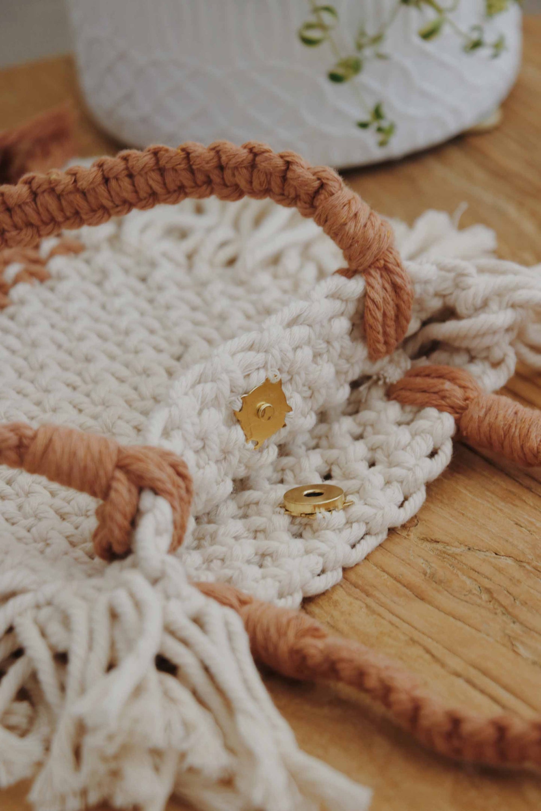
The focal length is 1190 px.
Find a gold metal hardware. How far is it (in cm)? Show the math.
Position in the image: (263, 412)
Endpoints: (249, 441), (277, 380)
Size in the image = sqrt((277 - 249)^2 + (441 - 380)^2) = 67 px
Actual size: about 1.8 cm
Distance = focal length * actual size / size in the image = 1190 * 1.8 / 67 = 32.0 cm
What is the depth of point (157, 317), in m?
0.37
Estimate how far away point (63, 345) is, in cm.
36.6
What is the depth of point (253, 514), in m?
0.32
